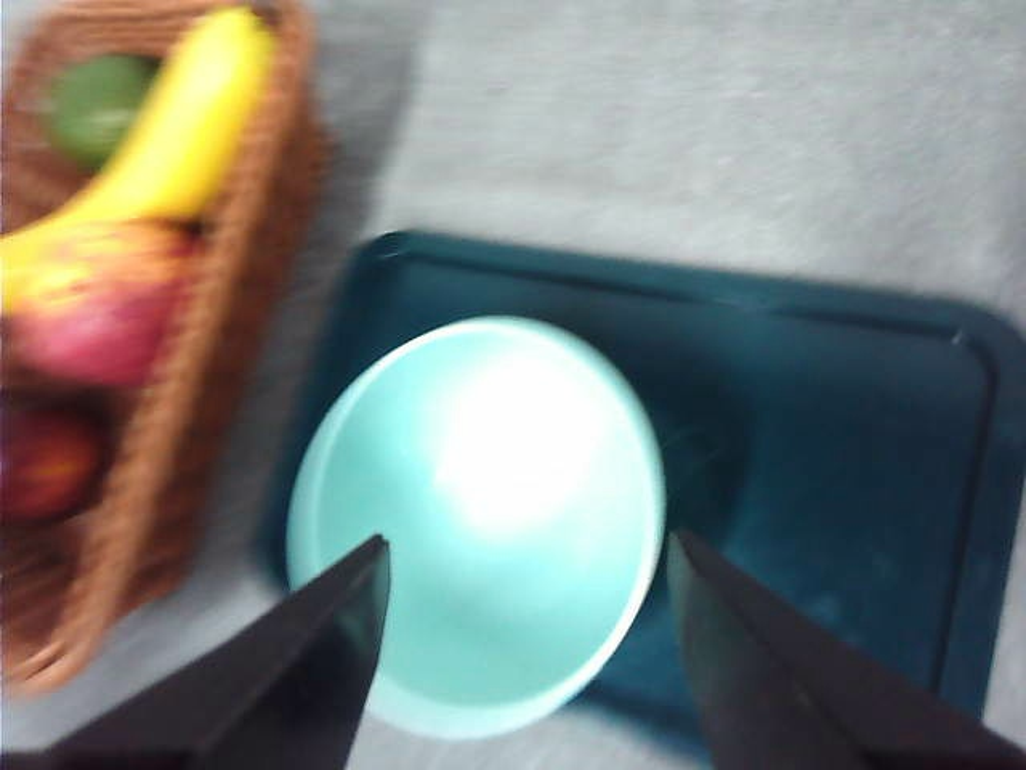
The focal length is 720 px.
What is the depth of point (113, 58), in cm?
34.4
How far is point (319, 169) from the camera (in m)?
0.352
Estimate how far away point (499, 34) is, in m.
0.339
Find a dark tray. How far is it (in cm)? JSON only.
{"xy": [842, 425], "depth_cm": 24.2}
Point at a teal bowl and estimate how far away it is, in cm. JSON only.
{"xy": [492, 445], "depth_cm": 28.0}
